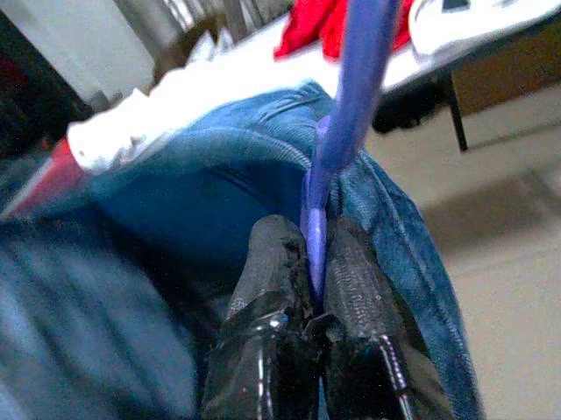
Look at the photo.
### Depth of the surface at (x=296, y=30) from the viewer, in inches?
approx. 26.6 in

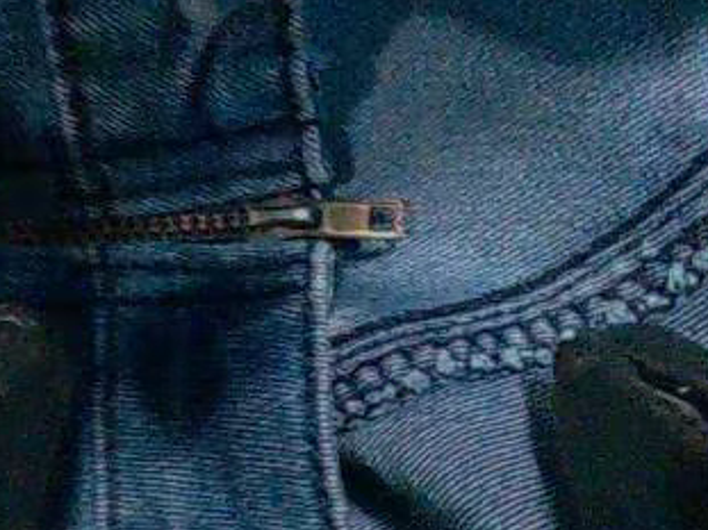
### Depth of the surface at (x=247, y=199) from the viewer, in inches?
approx. 4.1 in

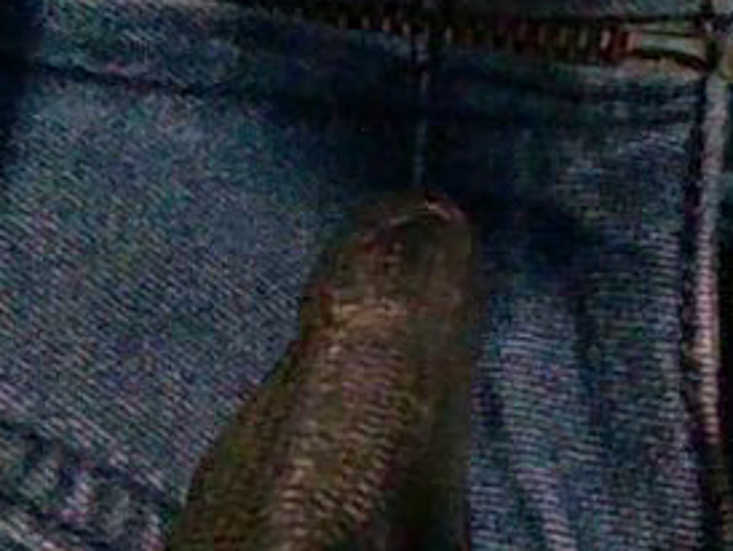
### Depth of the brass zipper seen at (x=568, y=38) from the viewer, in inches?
approx. 3.7 in

